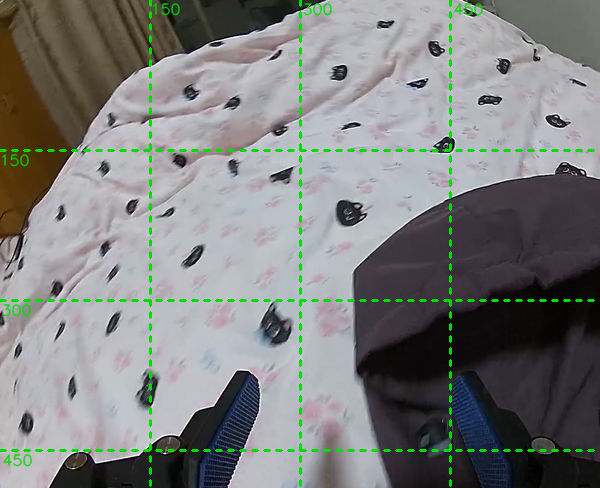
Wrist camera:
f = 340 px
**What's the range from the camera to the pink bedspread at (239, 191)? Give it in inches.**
roughly 16.4 inches

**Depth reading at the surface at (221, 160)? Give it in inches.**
roughly 19.8 inches

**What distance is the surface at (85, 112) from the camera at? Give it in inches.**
roughly 58.7 inches

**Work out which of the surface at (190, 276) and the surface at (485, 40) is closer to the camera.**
the surface at (190, 276)

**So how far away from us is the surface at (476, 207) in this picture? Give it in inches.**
roughly 5.8 inches

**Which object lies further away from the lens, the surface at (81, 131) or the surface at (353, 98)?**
the surface at (81, 131)

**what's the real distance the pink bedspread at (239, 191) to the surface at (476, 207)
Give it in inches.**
roughly 12.4 inches

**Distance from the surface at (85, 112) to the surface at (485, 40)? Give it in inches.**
roughly 72.9 inches

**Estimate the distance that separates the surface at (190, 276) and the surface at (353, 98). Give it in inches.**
roughly 13.7 inches

